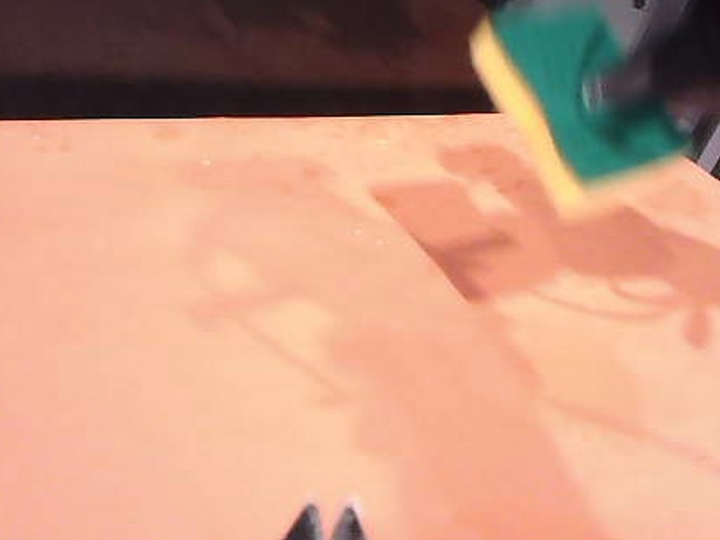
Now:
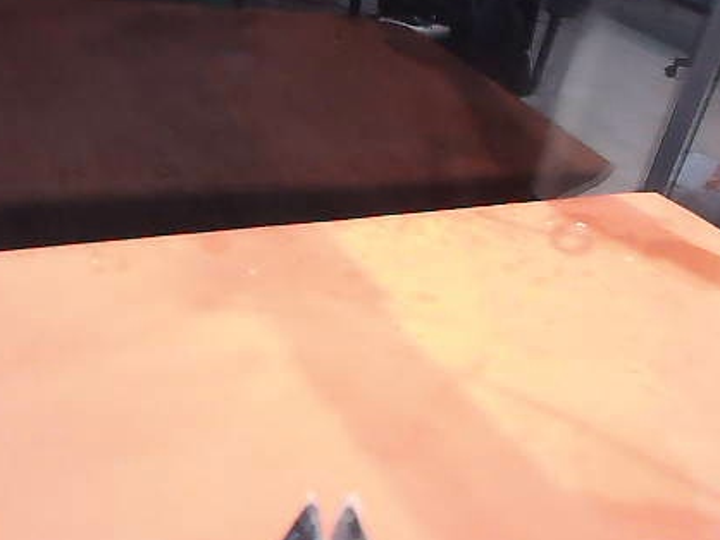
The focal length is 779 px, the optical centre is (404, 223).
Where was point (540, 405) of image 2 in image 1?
[494, 312]
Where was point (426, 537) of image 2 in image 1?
[374, 432]
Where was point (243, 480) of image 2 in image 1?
[190, 368]
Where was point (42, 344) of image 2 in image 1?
out of view
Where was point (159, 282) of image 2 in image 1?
[106, 166]
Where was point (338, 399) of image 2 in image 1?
[291, 295]
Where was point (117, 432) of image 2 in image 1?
[58, 313]
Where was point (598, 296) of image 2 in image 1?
[558, 212]
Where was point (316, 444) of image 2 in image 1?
[266, 337]
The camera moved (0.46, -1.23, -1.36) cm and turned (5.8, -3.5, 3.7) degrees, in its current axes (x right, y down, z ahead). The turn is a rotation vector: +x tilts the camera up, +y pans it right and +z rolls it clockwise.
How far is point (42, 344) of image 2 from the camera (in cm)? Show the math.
Match in image 1: out of view, so can't triangulate
Depth ≈ 40.0 cm
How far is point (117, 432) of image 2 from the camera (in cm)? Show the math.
Match in image 1: (58, 313)
Lens distortion: small
Corrected for the turn = (58, 313) rotated by (-5.8, 3.5, -3.7) degrees = (117, 412)
Disparity in y = 412 - 432 = -20 px
Pixels from centre = 412 - 223 = 189 px
Depth = (focal length × move down - pixels from centre × move ahead) / disparity = (779 × (-1.23) - 189 × (-1.36)) / (-20) = (-958.17 - (-257.04)) / (-20) = -701.13 / (-20) = 35.1 cm
